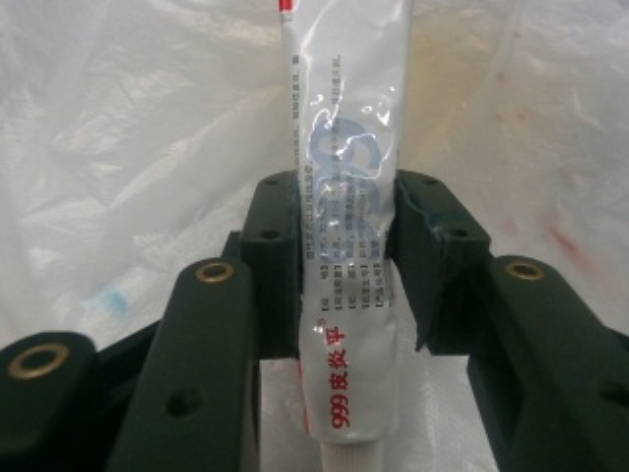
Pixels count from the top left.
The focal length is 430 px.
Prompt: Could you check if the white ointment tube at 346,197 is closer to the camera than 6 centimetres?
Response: no

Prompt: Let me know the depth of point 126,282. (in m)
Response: 0.13 metres

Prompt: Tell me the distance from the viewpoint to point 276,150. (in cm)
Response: 15 centimetres

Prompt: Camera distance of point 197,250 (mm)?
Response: 131 millimetres

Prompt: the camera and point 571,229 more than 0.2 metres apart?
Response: no

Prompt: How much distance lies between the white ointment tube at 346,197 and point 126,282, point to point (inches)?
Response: 3 inches

